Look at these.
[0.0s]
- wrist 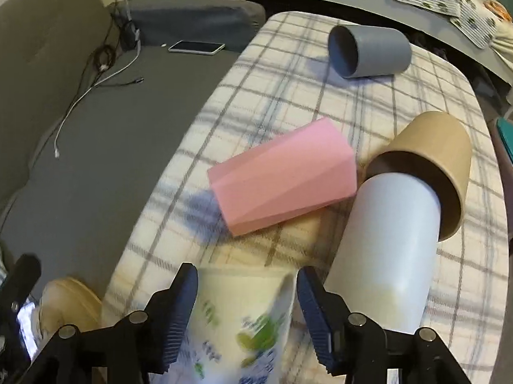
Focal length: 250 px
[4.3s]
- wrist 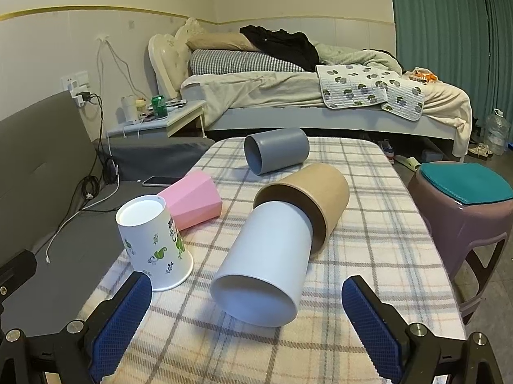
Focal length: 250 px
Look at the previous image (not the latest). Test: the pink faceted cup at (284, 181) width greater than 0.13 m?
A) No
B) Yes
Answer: A) No
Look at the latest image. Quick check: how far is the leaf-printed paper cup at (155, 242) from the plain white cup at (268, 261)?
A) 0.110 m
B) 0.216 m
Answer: A) 0.110 m
